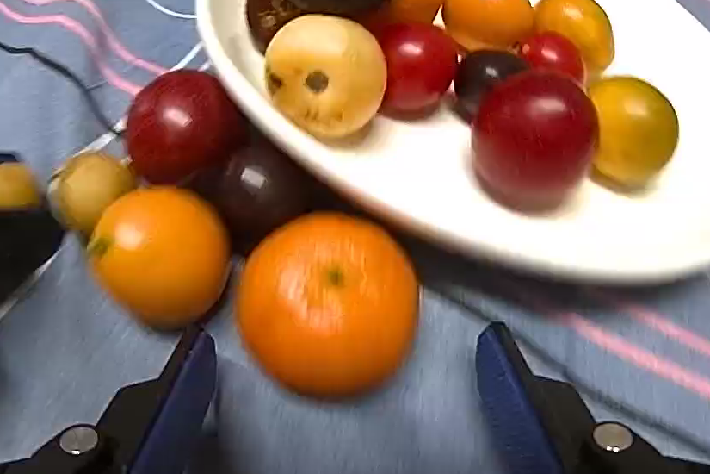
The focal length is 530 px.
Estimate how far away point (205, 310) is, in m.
0.128
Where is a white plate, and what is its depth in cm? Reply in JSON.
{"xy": [410, 171], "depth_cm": 17.1}
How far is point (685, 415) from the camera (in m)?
0.124
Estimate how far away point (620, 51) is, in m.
0.240
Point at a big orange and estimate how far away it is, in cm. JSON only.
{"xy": [329, 289], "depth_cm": 11.3}
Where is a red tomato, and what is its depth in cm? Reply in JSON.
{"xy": [420, 55], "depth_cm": 17.1}
